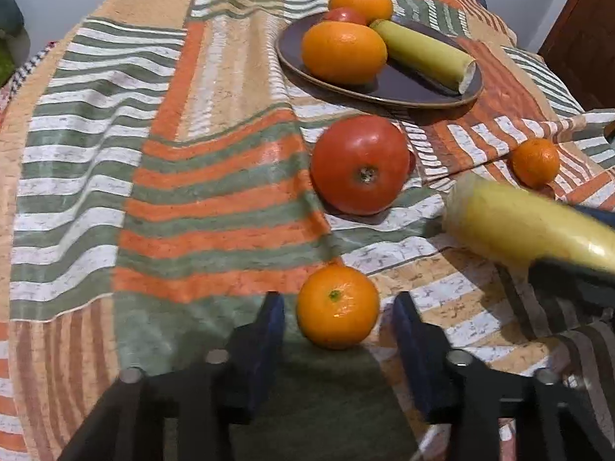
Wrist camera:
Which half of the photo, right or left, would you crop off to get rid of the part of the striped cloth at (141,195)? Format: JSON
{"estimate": "left"}
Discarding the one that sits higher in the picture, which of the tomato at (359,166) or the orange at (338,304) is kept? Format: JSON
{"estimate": "the orange"}
